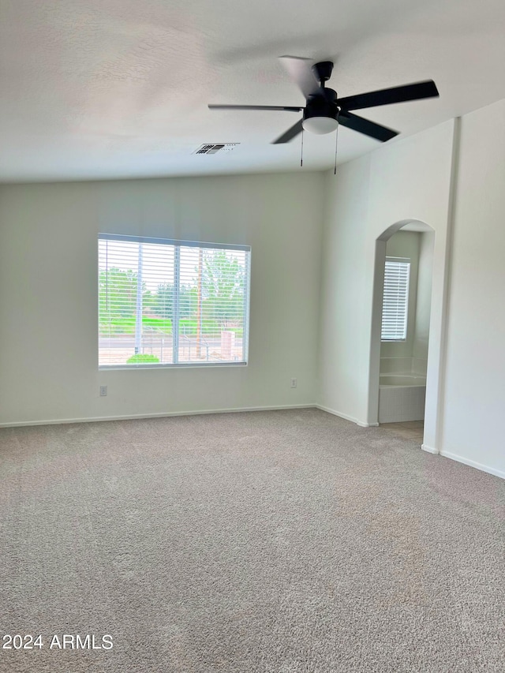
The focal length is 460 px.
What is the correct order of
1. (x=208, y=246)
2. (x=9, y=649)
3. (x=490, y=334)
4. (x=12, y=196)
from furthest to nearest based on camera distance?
(x=208, y=246) → (x=12, y=196) → (x=490, y=334) → (x=9, y=649)

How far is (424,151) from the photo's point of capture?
14.9 ft

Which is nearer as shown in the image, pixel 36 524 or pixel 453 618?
pixel 453 618

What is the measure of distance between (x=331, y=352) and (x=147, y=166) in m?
3.14

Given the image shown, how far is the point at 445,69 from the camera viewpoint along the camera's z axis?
3062 mm

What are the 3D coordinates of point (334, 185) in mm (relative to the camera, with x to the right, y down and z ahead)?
(1047, -1932, 5941)

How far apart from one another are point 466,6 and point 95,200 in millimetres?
3970

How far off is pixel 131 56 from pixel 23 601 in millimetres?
2706

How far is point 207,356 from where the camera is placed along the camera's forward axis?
5809 millimetres

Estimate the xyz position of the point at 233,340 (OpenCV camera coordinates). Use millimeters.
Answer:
(-237, 50, 5930)

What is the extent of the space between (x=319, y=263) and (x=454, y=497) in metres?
3.59

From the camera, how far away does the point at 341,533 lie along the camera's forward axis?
281cm

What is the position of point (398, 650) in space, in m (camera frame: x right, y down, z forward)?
(0.59, 1.26, 1.86)

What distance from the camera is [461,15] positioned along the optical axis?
2.41m

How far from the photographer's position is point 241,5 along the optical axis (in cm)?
214

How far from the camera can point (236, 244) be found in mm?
5801

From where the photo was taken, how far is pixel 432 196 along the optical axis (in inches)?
176

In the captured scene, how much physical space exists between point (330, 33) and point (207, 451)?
3352 millimetres

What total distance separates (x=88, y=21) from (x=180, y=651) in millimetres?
2696

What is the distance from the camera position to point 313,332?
6.25m

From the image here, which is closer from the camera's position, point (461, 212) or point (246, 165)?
point (461, 212)

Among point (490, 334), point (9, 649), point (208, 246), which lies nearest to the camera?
point (9, 649)

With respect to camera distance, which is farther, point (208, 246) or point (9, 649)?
point (208, 246)
